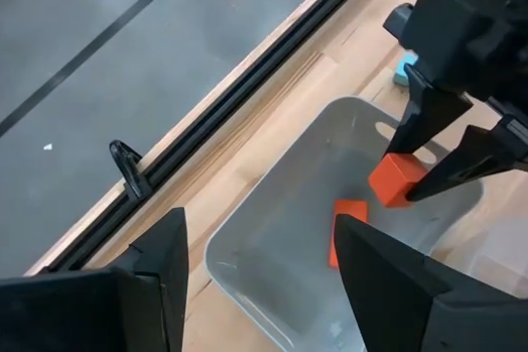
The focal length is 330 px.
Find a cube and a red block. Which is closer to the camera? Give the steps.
Cube: pixel (395, 182), depth: about 22.7 cm
Red block: pixel (352, 207), depth: about 29.9 cm
Comparison: 22.7 < 29.9
Closer: cube
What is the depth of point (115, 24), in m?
1.689
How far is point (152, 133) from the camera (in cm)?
144.0
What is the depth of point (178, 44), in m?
1.572
